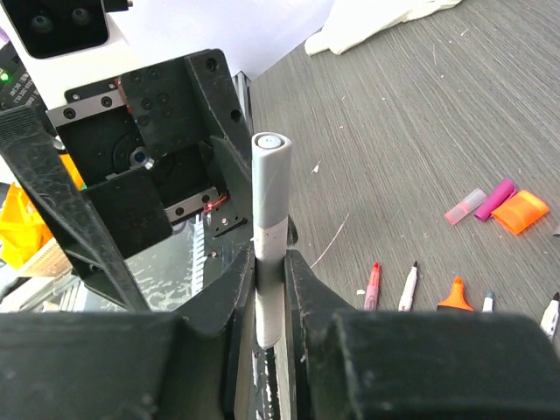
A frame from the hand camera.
The distance between the camera and point (450, 218) comes out to 321 millimeters.
The distance between the camera and point (469, 126) comes out to 358 millimeters.
A straight line from point (45, 16) to point (223, 255) would be 381 millimeters long.
Point (223, 255) is at a depth of 507 millimeters.
